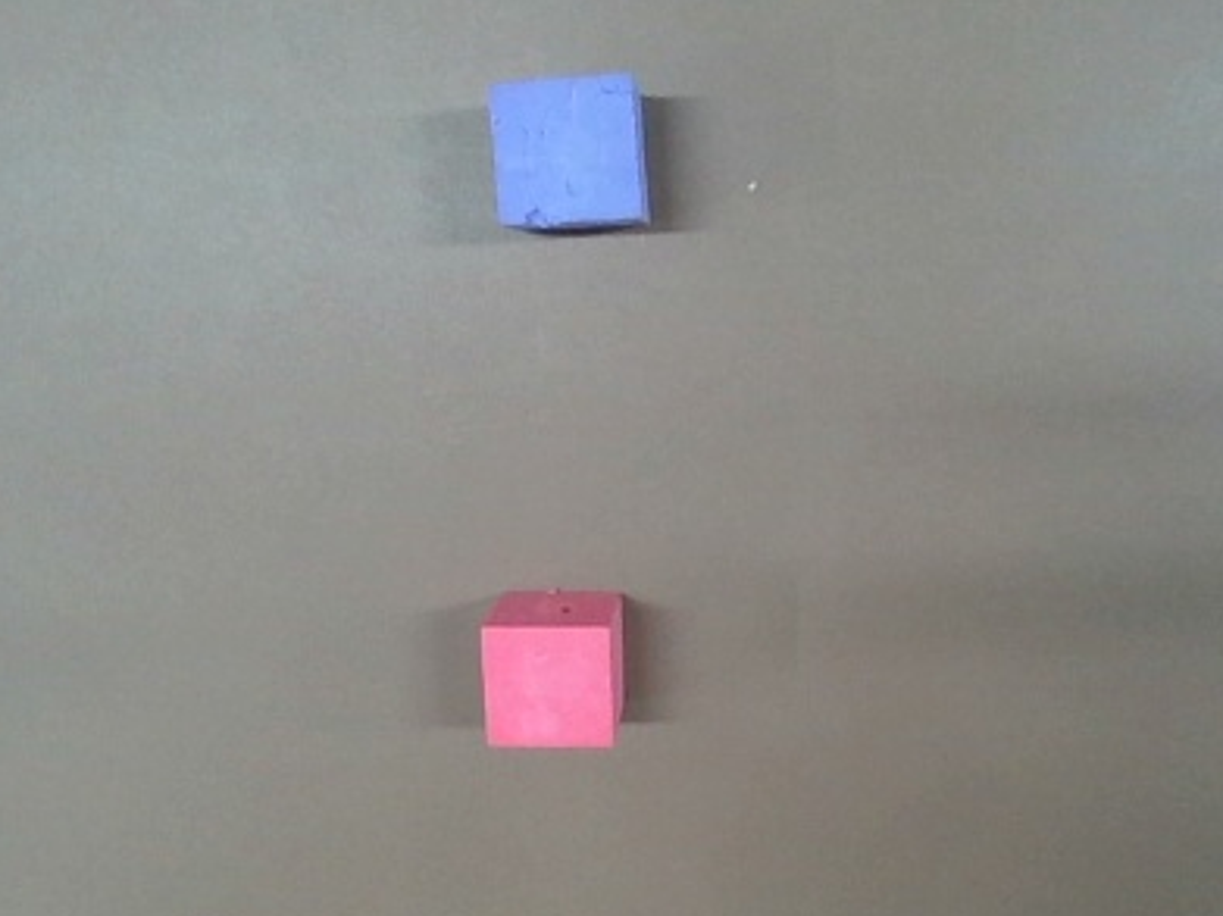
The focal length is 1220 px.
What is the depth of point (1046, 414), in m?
0.580
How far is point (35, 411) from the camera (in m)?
0.594
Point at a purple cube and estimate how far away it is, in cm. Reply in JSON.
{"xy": [564, 129], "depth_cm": 50.2}
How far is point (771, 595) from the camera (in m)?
0.604
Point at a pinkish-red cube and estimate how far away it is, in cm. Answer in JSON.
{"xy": [552, 645], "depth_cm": 55.2}
